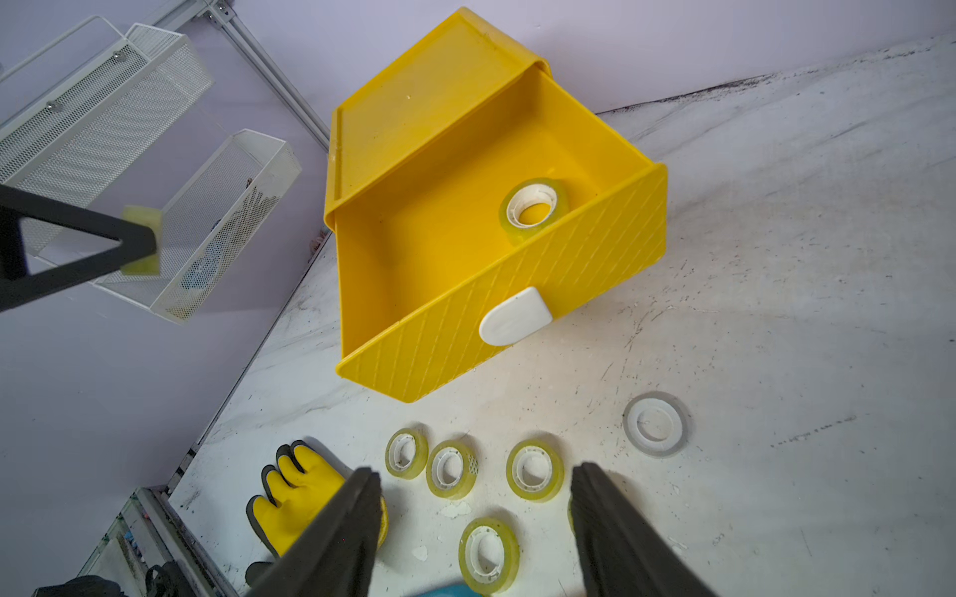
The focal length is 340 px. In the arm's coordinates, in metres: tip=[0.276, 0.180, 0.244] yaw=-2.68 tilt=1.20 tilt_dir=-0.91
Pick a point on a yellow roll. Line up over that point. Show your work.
Yellow roll: pixel (536, 191)
Spot straight below the gripper: (613, 550)
Gap right in the picture: about 0.023 m, after correcting for the viewing angle (in raw pixels, the point is left of the landing spot)
Gap up in the picture: about 0.181 m
Picture right, in the arm's axes = (cos(yaw), sin(yaw)) = (cos(-2.68), sin(-2.68)) = (-0.895, -0.445)
Picture up, in the arm's axes = (-sin(yaw), cos(yaw)) = (0.445, -0.895)
Move = gap right * picture right + gap up * picture up = 0.023 * (-0.895, -0.445) + 0.181 * (0.445, -0.895) = (0.060, -0.172) m
Target = tip + move = (0.276, 0.180) + (0.060, -0.172) = (0.336, 0.008) m
Length of the move = sqrt(0.060^2 + (-0.172)^2) = 0.182 m
Lined up to begin with (within 0.02 m)? 0.182 >= 0.02, so no
